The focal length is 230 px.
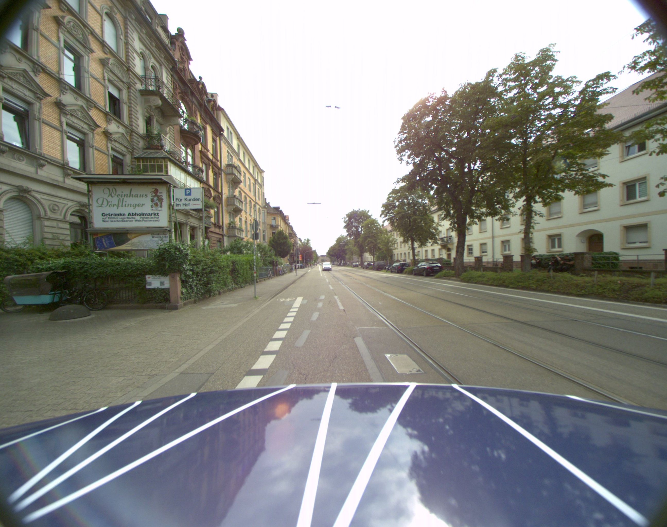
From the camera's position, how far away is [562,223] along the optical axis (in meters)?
20.3

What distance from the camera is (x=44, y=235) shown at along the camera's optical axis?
371 inches

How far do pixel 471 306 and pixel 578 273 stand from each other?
36.1ft

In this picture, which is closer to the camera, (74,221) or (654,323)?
(654,323)

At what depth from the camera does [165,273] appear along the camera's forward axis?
7642 millimetres

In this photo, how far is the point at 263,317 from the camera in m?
7.56

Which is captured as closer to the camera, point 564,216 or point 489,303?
point 489,303

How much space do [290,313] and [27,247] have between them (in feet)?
33.3

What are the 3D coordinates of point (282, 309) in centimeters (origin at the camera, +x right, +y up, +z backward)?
(-195, -164, -882)

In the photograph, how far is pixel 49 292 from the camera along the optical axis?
7116mm

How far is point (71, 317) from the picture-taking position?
6.56 meters

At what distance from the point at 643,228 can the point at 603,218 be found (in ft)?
7.70

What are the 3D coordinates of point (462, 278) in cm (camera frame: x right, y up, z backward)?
(921, -86, -1696)

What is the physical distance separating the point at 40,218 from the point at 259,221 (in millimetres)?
33675

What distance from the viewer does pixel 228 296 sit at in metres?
11.8

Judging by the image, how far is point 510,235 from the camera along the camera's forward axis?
25.8 m

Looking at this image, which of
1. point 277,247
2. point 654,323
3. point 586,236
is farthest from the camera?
point 277,247

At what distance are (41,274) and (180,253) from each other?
4381 millimetres

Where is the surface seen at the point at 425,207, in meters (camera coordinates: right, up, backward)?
(10.15, 6.52, -26.16)

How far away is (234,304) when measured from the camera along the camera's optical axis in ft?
32.7

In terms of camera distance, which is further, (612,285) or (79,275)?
(612,285)

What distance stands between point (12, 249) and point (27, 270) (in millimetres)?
1221

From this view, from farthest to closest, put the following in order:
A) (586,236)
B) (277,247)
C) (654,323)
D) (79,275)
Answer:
(277,247) → (586,236) → (79,275) → (654,323)
